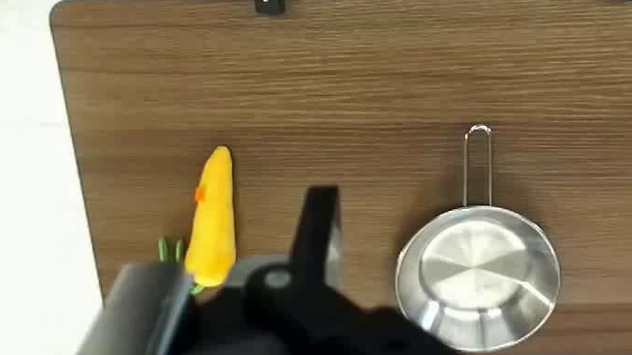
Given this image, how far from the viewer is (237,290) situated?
4.85 inches

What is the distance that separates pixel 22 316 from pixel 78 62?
1197 millimetres

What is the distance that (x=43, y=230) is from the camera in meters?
1.495

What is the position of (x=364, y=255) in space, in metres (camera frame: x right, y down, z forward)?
(0.042, 0.067, 0.589)

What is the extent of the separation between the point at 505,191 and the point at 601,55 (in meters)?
0.133

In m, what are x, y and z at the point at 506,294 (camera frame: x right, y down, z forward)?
(0.165, 0.102, 0.580)

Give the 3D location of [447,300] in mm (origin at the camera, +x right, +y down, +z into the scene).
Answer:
(115, 108, 592)

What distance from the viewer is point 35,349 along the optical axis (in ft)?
5.339

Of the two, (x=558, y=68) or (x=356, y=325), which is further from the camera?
(x=558, y=68)

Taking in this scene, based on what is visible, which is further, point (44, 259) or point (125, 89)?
point (44, 259)

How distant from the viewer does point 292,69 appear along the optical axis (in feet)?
1.727

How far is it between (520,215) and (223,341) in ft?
1.556

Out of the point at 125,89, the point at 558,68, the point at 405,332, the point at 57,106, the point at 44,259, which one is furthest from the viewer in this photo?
the point at 44,259

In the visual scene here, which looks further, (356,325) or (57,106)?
(57,106)

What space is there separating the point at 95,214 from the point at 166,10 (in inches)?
7.58

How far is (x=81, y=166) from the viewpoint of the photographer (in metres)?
0.592

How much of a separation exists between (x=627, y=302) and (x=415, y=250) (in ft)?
0.638

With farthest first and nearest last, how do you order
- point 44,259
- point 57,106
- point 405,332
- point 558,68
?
point 44,259, point 57,106, point 558,68, point 405,332

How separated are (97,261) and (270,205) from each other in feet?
0.540

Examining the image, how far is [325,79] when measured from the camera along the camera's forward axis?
52.5 cm

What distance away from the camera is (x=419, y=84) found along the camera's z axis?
51.6 centimetres

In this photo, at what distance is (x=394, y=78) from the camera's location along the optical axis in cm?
51.6

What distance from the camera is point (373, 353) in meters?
0.091
